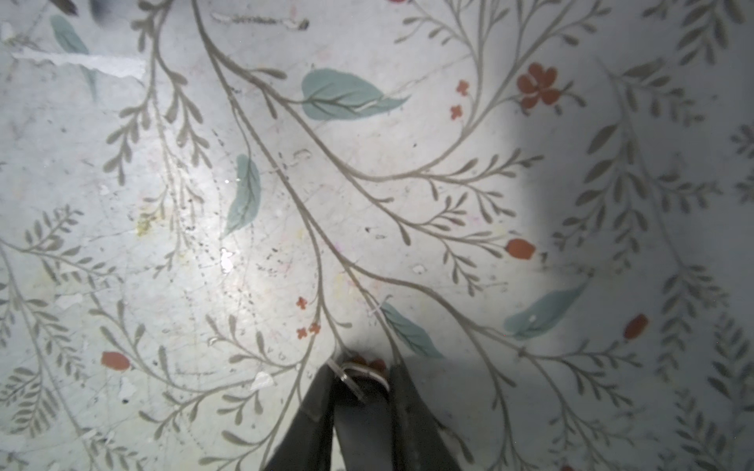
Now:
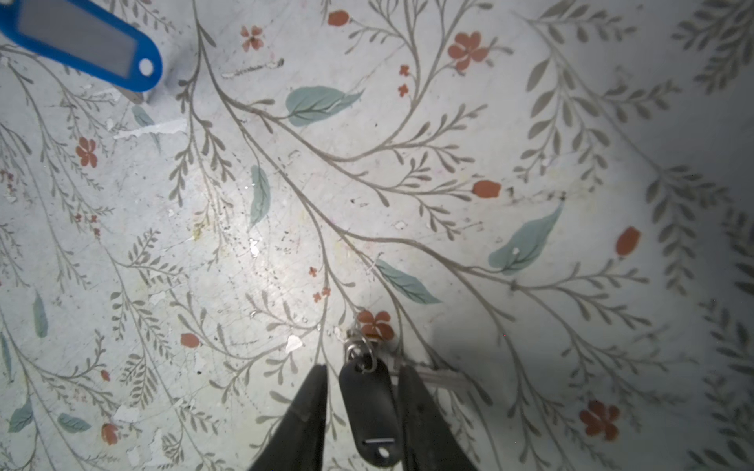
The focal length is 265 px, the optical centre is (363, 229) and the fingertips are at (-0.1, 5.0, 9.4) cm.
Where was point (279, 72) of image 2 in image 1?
[300, 38]
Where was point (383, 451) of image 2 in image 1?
out of view
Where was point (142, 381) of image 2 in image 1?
[34, 403]
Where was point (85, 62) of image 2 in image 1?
out of view
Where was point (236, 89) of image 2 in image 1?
[232, 42]
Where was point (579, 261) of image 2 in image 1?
[589, 338]
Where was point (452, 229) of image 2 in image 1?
[474, 285]
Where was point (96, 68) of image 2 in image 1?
out of view
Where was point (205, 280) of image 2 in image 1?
[148, 289]
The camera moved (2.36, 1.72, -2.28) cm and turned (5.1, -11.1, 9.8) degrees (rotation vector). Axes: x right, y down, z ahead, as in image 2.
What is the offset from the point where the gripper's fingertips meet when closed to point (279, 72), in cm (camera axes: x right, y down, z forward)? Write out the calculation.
Match in image 1: (300, 38)
Lens distortion: small
Corrected for the turn = (300, 38) rotated by (-5.1, 11.1, -9.8) degrees = (328, 85)
Parallax in x = 328 - 279 = 49 px
Pixels from centre = 328 - 363 = -35 px
Depth = (focal length · move right - pixels from centre · move ahead) / parallax = (265 · 2.36 - (-35) · (-2.28)) / 49 = (625.4 - 79.8) / 49 = 545.6 / 49 = 11.1 cm
Right of the camera ≈ -3.5 cm
Down from the camera ≈ -6.2 cm
From the fingertips = (right, down, depth) - fingertips = (-3.5, -6.2, 11.1) - (-0.1, 5.0, 9.4) = (-3.4, -11.2, 1.7) cm
Would closing now pinch that exact spot? no
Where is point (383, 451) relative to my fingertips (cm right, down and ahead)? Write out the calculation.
Match in image 1: out of view, so can't triangulate
Depth ≈ 9.1 cm
Right of the camera ≈ 0.7 cm
Down from the camera ≈ 7.2 cm
From the fingertips = (right, down, depth) - fingertips = (0.7, 7.2, 9.1) - (-0.1, 5.0, 9.4) = (0.8, 2.2, -0.3) cm
Would closing now pinch that exact spot? maybe
